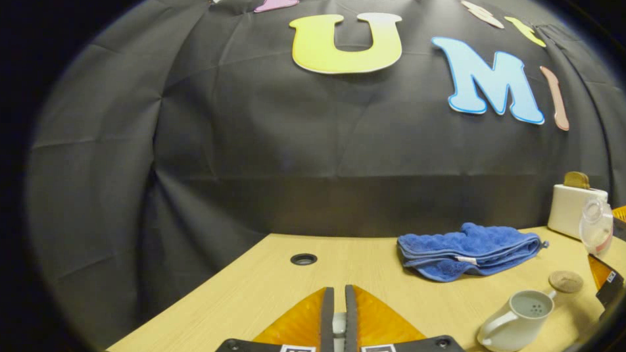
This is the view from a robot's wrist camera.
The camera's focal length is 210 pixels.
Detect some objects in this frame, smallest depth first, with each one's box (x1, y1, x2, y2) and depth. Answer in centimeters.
blue towel: [397, 222, 548, 282]; 35.0 cm
yellow letter U: [289, 13, 402, 74]; 44.0 cm

